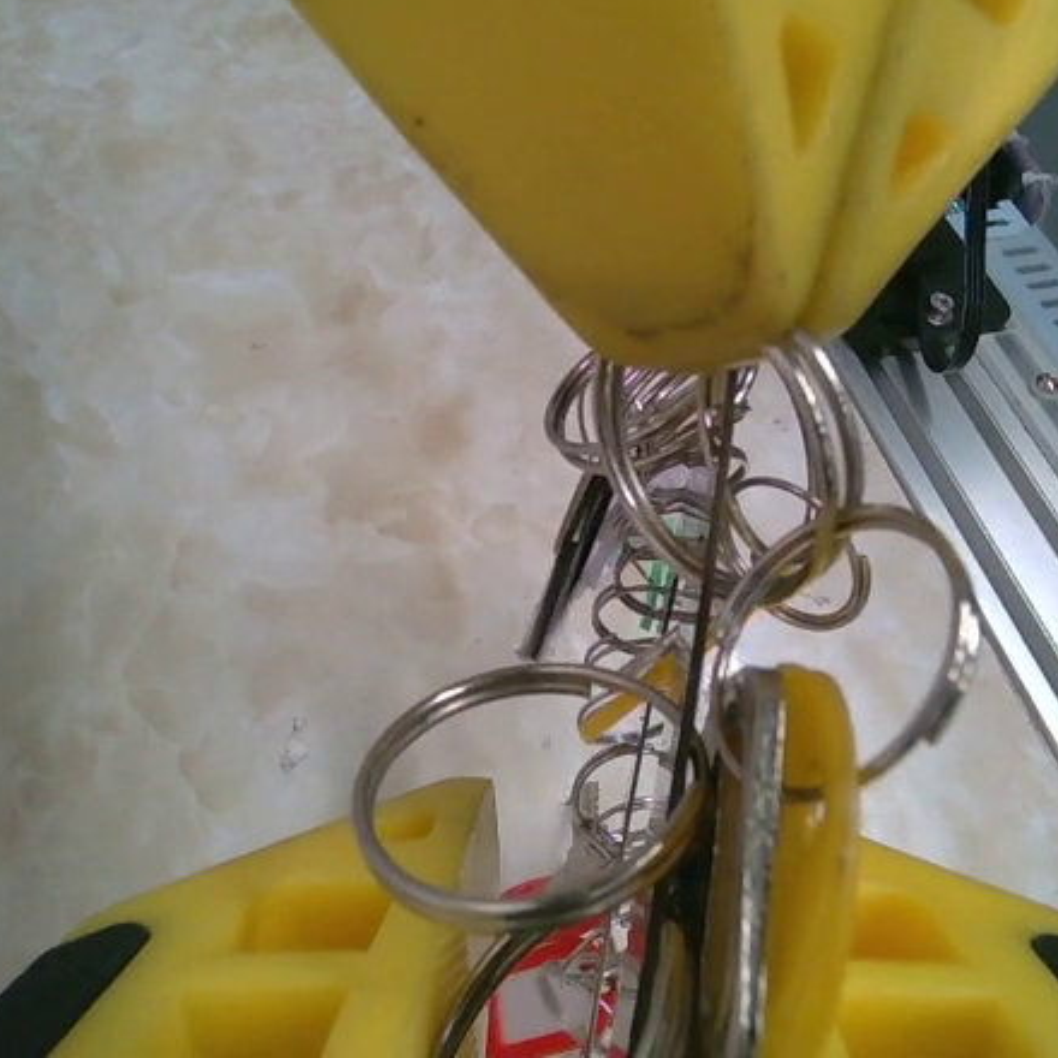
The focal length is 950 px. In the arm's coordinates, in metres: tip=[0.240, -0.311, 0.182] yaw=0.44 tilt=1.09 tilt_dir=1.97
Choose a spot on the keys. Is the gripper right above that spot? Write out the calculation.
Keys: pixel (744, 864)
Going straight down, the gripper lands at: (532, 1031)
Gap right in the picture: about 0.009 m
Gap up in the picture: about -0.010 m, ignoring height (the point only appears above the landing spot because of the viewpoint)
Picture right, in the arm's axes = (cos(yaw), sin(yaw)) = (cos(0.44), sin(0.44)) = (0.905, 0.426)
Picture up, in the arm's axes = (-sin(yaw), cos(yaw)) = (-0.426, 0.905)
Move = gap right * picture right + gap up * picture up = 0.009 * (0.905, 0.426) + (-0.010) * (-0.426, 0.905) = (0.012, -0.005) m
Target = tip + move = (0.240, -0.311) + (0.012, -0.005) = (0.252, -0.316) m
Distance to move = sqrt(0.012^2 + (-0.005)^2) = 0.013 m
Lined up (within 0.02 m)? 0.013 < 0.02, so yes
